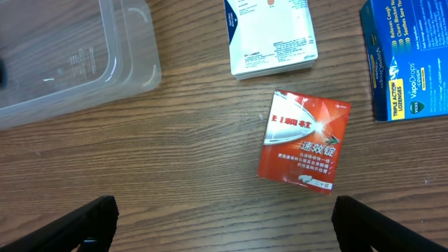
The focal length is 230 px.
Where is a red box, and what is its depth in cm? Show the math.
Pixel: (301, 140)
Edge pixels: (293, 183), (313, 96)
Apparent span = √((313 − 293)² + (183 − 96)²) = 89 px
Real span ≈ 8.3 cm
Distance = focal length × real span ÷ apparent span = 230 × 8.3 ÷ 89 = 21.4 cm
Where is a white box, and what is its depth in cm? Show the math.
Pixel: (271, 35)
Edge pixels: (229, 40), (313, 32)
Apparent span = √((313 − 229)² + (40 − 32)²) = 84 px
Real span ≈ 7.6 cm
Distance = focal length × real span ÷ apparent span = 230 × 7.6 ÷ 84 = 20.8 cm
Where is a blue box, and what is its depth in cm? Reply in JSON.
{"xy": [410, 57], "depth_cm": 18.7}
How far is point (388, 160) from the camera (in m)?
0.223
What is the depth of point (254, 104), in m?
0.252
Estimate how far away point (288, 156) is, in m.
0.213
